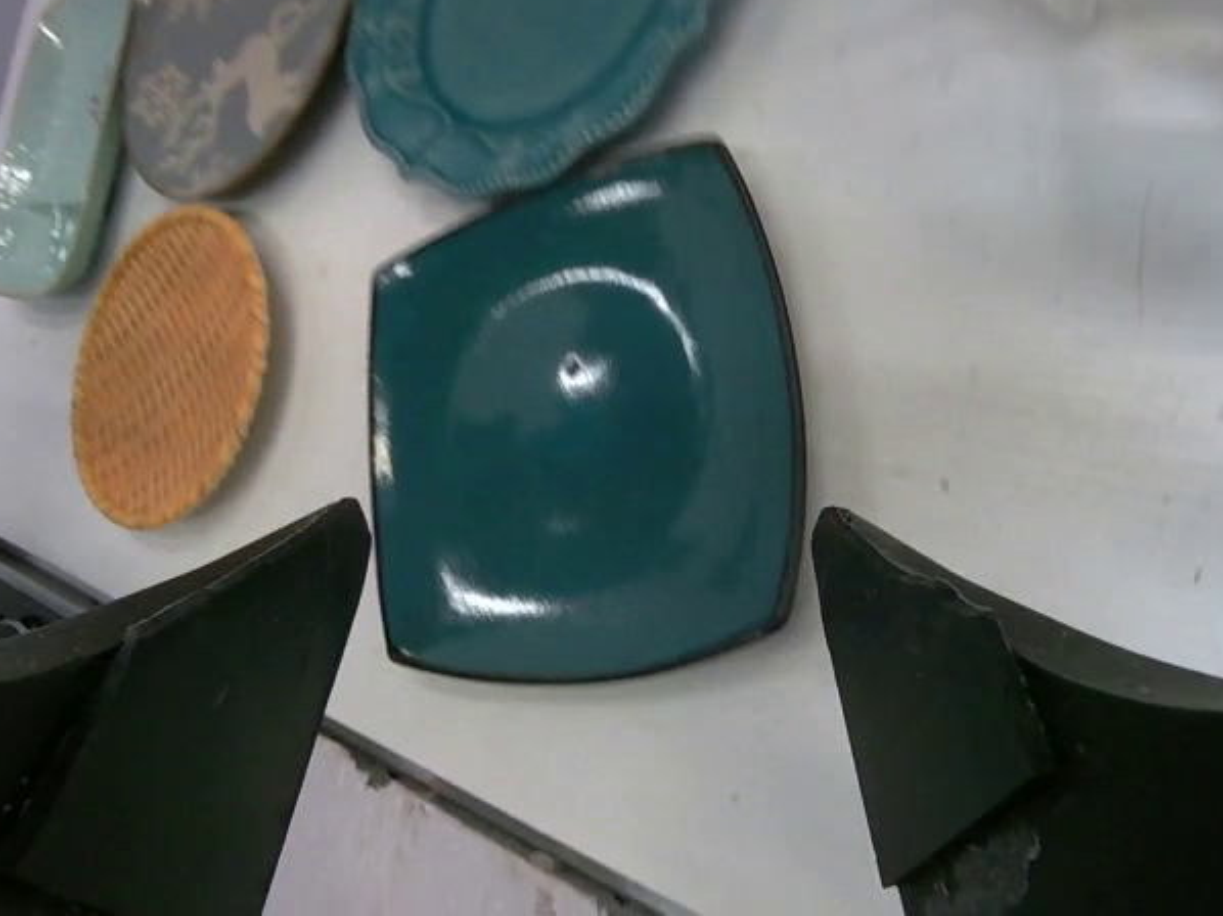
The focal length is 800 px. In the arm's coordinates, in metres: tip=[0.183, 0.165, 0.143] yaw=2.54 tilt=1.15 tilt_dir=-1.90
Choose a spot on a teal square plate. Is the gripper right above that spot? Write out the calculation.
Teal square plate: pixel (581, 416)
Going straight down, the gripper lands at: (791, 552)
Gap right in the picture: about -0.078 m
Gap up in the picture: about 0.051 m
Picture right, in the arm's axes = (cos(yaw), sin(yaw)) = (cos(2.54), sin(2.54)) = (-0.824, 0.566)
Picture up, in the arm's axes = (-sin(yaw), cos(yaw)) = (-0.566, -0.824)
Move = gap right * picture right + gap up * picture up = -0.078 * (-0.824, 0.566) + 0.051 * (-0.566, -0.824) = (0.035, -0.086) m
Goal = tip + move = (0.183, 0.165) + (0.035, -0.086) = (0.218, 0.079) m
Length of the move = sqrt(0.035^2 + (-0.086)^2) = 0.093 m
Lined up (within 0.02 m)? 0.093 >= 0.02, so no
